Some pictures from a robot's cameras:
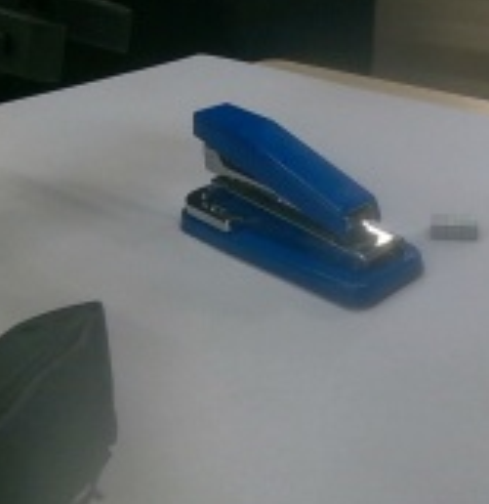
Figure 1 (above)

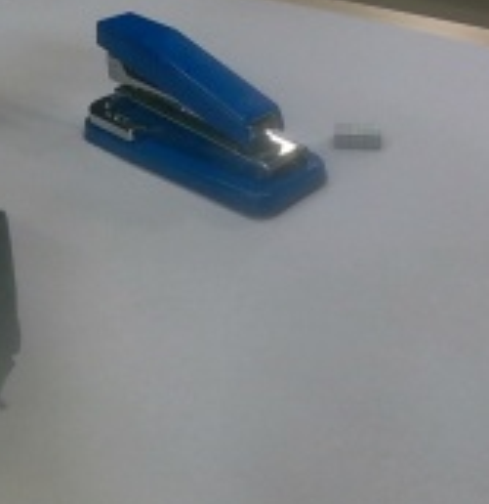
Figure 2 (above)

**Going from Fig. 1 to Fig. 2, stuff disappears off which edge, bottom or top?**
Top

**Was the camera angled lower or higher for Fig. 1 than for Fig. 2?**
Higher

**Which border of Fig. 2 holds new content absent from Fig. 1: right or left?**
Right

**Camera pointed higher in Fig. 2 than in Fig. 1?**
No

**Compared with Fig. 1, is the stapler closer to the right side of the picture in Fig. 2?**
No

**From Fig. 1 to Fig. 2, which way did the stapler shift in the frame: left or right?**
Left

